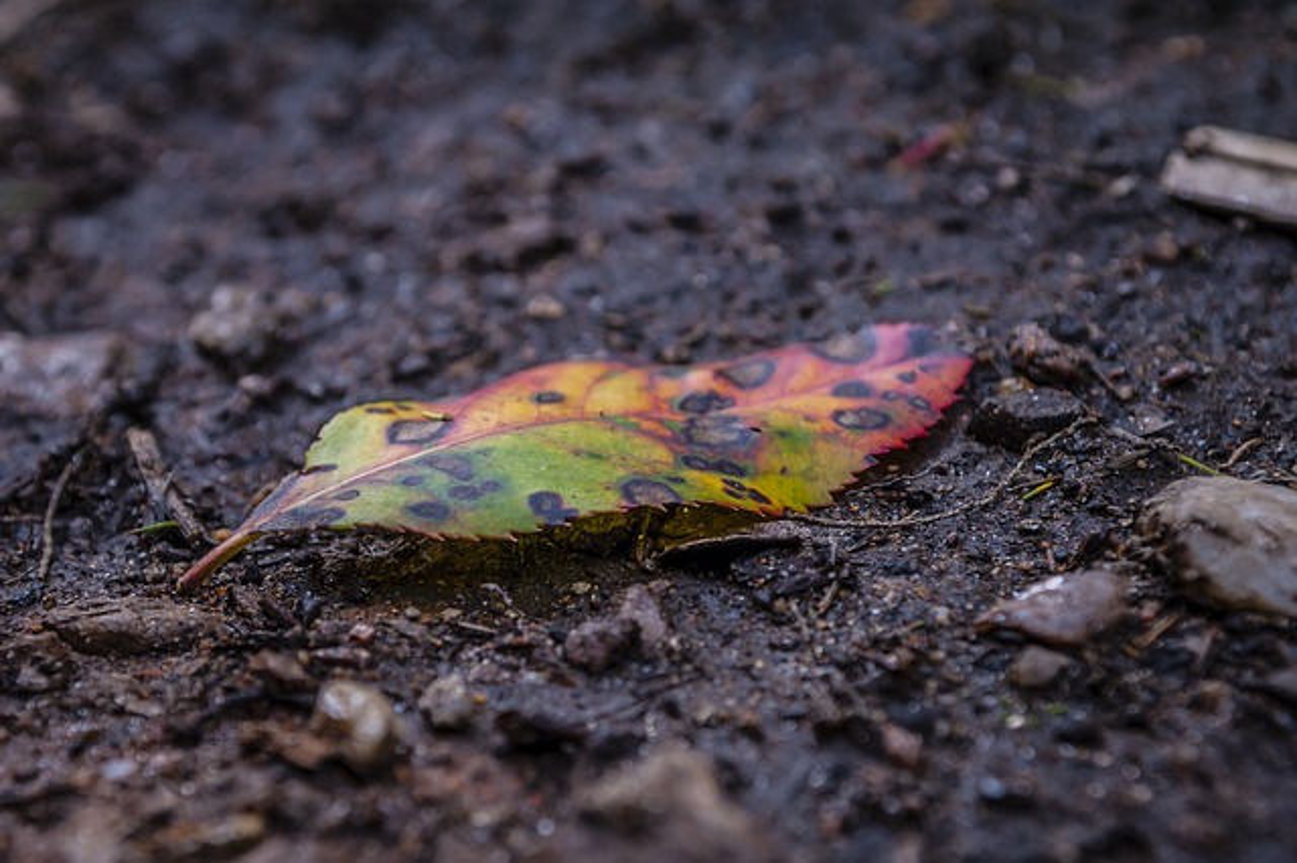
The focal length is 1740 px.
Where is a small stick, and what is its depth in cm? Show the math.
Location: (51, 517)
Edge pixels: (37, 580), (73, 452)
Size in the image = sqrt((73 - 37)^2 + (580 - 452)^2) = 133 px
True size: about 1.4 cm
Depth = focal length * true size / size in the image = 1740 * 1.4 / 133 = 18.3 cm
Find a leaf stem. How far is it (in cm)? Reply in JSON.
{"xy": [215, 560], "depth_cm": 17.3}
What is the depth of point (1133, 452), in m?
0.181
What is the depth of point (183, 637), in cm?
17.0
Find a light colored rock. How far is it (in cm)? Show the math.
Location: (1060, 608)
Edge pixels: (977, 626), (1123, 596)
Size in the image = sqrt((1123 - 977)^2 + (626 - 596)^2) = 149 px
True size: about 1.4 cm
Depth = focal length * true size / size in the image = 1740 * 1.4 / 149 = 16.3 cm
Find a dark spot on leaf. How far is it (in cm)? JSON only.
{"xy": [718, 432], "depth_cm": 18.0}
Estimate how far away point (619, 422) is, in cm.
18.1
